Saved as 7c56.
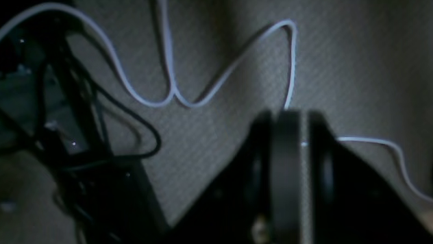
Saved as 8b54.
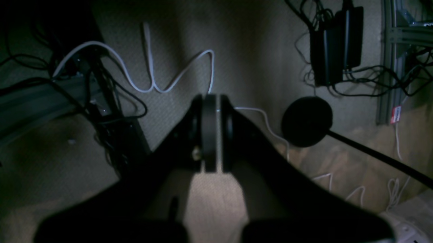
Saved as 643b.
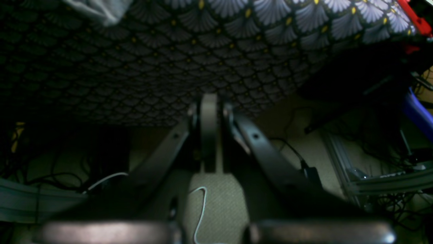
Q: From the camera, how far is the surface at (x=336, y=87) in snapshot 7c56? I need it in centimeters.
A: 63.9 cm.
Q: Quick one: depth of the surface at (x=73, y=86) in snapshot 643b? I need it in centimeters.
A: 29.9 cm.
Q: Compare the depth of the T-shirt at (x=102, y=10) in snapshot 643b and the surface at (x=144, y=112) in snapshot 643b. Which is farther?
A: The surface at (x=144, y=112) in snapshot 643b.
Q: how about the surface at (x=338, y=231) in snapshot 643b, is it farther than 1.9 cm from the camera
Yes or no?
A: Yes.
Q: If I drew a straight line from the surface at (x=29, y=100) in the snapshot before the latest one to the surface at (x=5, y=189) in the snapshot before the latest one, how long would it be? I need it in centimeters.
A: 59.6 cm.
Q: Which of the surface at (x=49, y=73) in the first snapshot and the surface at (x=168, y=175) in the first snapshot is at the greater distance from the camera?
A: The surface at (x=168, y=175) in the first snapshot.
